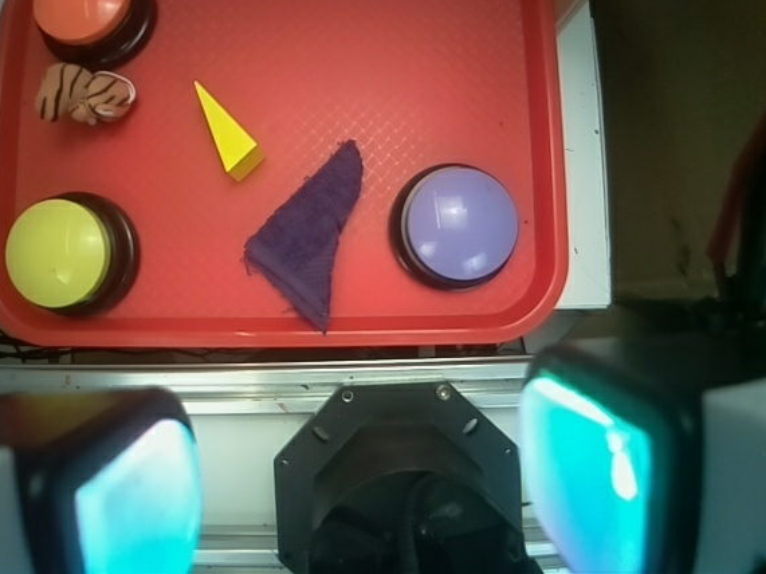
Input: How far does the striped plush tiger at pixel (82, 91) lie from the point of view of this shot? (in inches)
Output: 10.8 inches
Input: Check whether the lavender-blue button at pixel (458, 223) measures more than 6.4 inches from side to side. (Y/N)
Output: N
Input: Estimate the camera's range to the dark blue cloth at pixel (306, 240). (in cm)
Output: 29.3 centimeters
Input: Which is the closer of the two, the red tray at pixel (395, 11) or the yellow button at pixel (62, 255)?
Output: the yellow button
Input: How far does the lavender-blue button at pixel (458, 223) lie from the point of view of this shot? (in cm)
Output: 28.1 centimeters
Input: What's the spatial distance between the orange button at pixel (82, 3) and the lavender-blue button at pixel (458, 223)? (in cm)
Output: 28.7 centimeters
